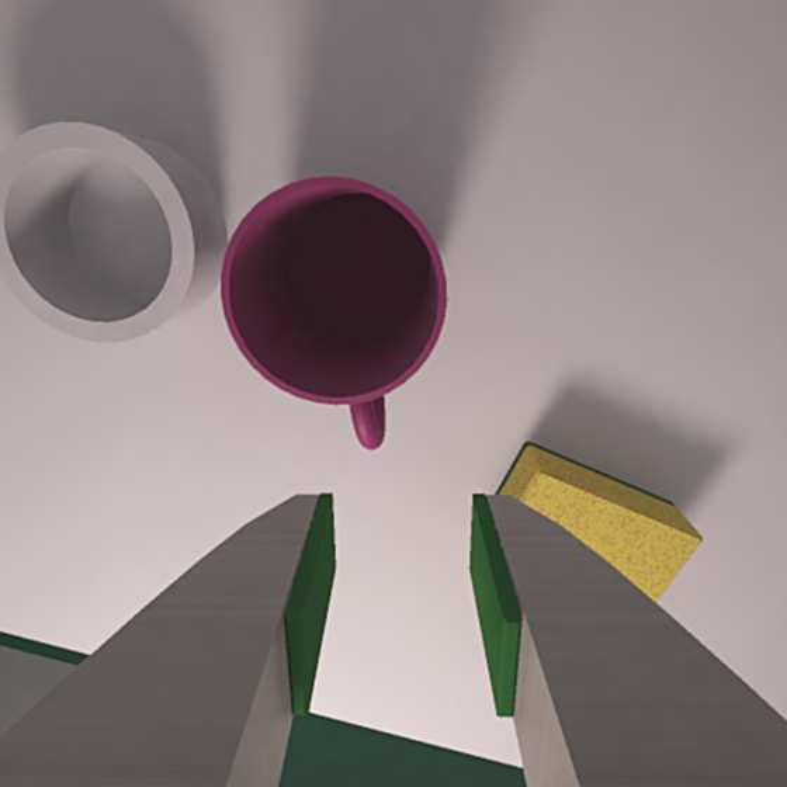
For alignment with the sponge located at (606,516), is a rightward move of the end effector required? yes
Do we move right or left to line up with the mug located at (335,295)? left
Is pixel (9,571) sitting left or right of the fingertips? left
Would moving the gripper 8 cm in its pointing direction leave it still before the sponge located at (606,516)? yes
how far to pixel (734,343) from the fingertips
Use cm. 28.1 cm
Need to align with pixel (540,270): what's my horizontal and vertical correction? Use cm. 7.3 cm right, then 2.4 cm up
